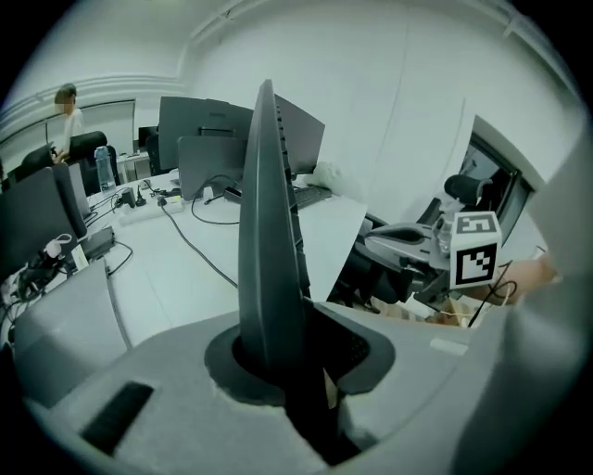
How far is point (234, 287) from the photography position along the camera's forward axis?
263 mm

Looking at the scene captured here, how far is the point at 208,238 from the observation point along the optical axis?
0.355 metres

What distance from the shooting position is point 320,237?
494mm

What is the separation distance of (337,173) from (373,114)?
56.3 cm

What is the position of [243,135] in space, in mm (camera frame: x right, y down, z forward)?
(-310, -574, 684)

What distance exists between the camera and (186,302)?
0.669ft

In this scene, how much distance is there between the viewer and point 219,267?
0.290 metres

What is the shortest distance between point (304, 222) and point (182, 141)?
20.94 inches

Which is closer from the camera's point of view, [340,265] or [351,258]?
[340,265]

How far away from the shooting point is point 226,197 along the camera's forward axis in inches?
21.41

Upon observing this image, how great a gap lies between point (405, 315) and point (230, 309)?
1660 mm

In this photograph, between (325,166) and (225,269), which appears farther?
(325,166)

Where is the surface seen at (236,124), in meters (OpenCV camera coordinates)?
(-0.328, -0.602, 0.614)

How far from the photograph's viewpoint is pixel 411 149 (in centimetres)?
75.8

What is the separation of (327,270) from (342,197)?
0.843 m

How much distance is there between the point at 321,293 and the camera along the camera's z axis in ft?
0.976
